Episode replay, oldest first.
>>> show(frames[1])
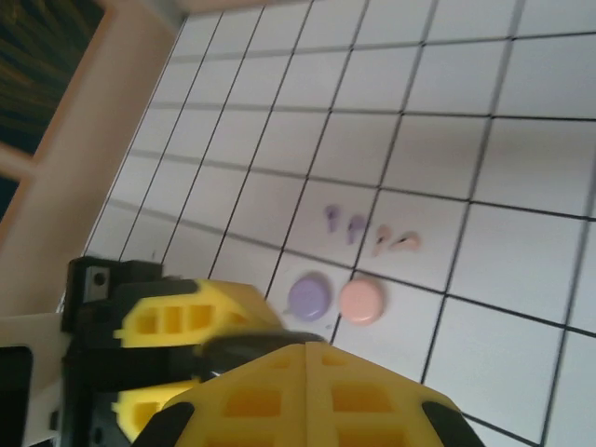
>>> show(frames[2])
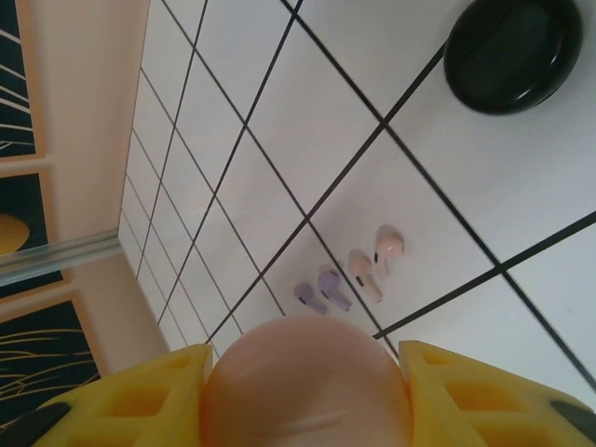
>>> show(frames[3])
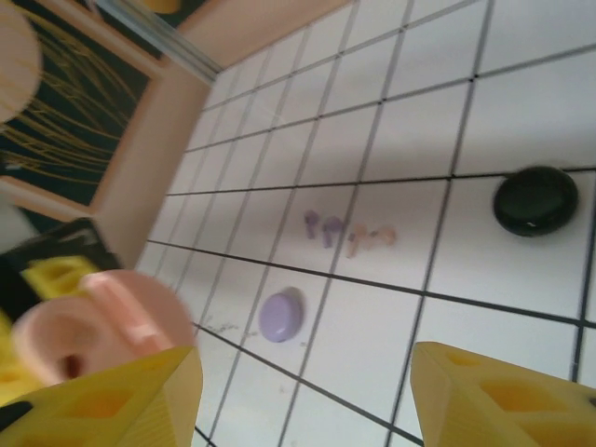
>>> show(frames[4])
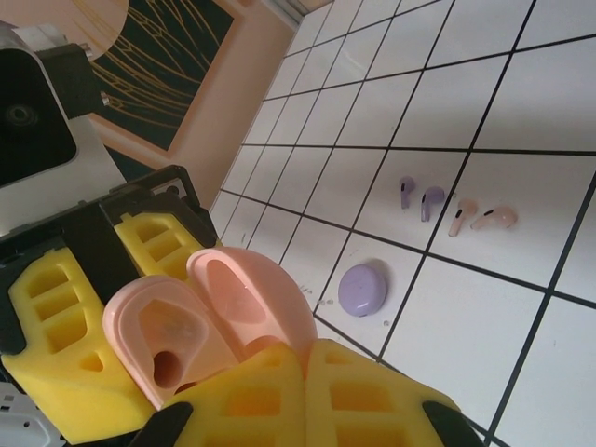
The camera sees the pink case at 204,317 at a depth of 9 centimetres.
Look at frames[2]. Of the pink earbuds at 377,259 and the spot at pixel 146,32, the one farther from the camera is the spot at pixel 146,32.
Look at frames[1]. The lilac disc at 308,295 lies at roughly 41 centimetres from the camera.
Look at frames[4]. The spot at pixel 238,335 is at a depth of 9 centimetres.
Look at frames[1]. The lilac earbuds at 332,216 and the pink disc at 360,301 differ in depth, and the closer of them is the pink disc.
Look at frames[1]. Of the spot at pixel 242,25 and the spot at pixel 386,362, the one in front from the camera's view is the spot at pixel 386,362.
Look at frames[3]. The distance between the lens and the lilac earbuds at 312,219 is 40 centimetres.
